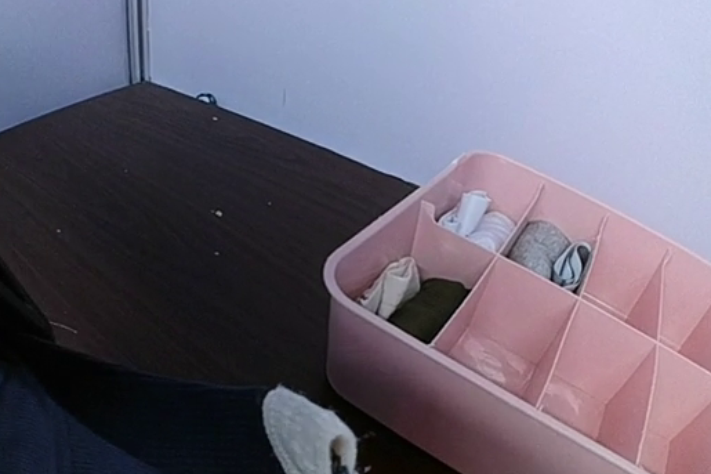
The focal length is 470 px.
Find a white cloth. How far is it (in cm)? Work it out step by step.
Position in the image: (398, 282)
Edge pixels: (379, 275), (407, 299)
Size in pixels = √((407 - 379)² + (299 - 275)²) = 37 px
Real size ≈ 2.2 cm
Depth = focal length × real size / size in pixels = 470 × 2.2 / 37 = 27.9 cm
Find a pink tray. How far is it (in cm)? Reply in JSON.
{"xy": [609, 420], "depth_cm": 24.1}
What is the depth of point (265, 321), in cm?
30.9
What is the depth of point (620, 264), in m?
0.324
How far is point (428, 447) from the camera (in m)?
0.234
